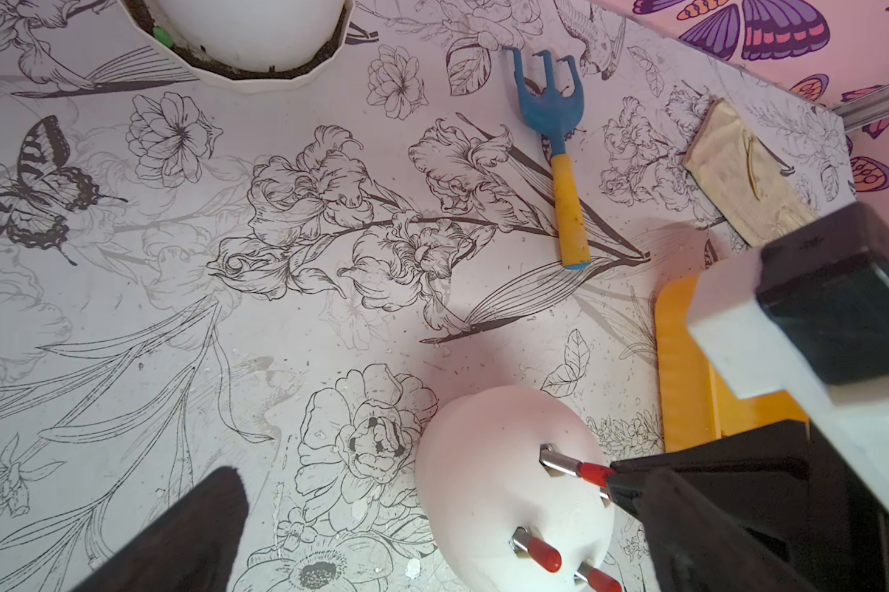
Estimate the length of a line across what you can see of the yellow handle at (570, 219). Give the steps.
Physical size ≈ 10.3 cm
Opposite edges: (561, 154), (577, 268)
Apparent size = √((577 - 561)² + (268 - 154)²) = 115 px
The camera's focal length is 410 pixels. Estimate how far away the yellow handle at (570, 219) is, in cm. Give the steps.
Distance = focal length · physical size / apparent size = 410 · 10.3 / 115 = 36.7 cm
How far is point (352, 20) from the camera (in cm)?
35.0
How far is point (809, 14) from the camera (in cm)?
52.3
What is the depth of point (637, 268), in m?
0.428
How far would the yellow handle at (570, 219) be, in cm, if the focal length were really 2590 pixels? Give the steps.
Distance = focal length · physical size / apparent size = 2590 · 10.3 / 115 = 232.0 cm
